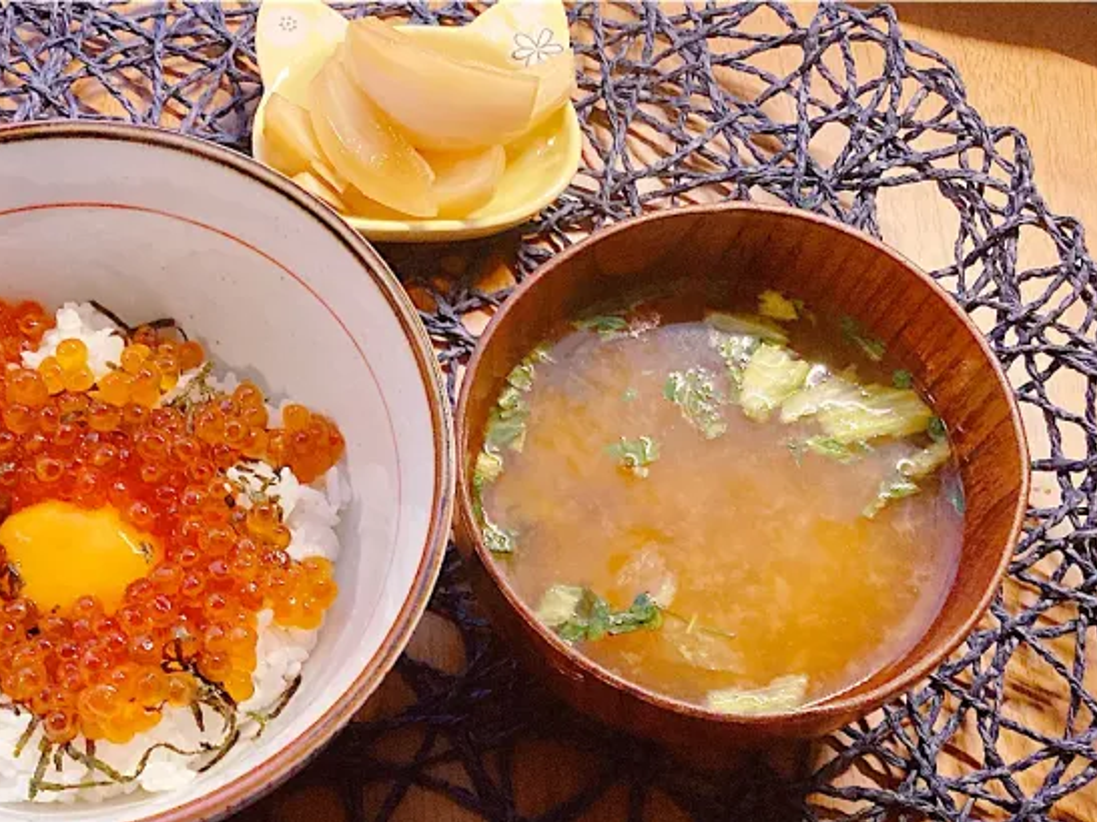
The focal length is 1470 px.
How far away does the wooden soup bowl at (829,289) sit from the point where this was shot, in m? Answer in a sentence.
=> Measured from the camera, the wooden soup bowl at (829,289) is 0.311 metres away.
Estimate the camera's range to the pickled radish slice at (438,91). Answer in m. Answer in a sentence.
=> The pickled radish slice at (438,91) is at a depth of 0.324 metres.
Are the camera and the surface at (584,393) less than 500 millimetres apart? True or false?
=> True
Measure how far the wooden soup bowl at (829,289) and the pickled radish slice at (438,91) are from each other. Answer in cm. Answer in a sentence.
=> A straight line from the wooden soup bowl at (829,289) to the pickled radish slice at (438,91) would be 9.5 centimetres long.
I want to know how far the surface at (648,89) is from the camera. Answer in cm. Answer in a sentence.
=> The distance between the lens and the surface at (648,89) is 35.8 centimetres.
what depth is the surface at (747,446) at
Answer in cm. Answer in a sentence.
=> The surface at (747,446) appears at a camera distance of 31.2 centimetres.
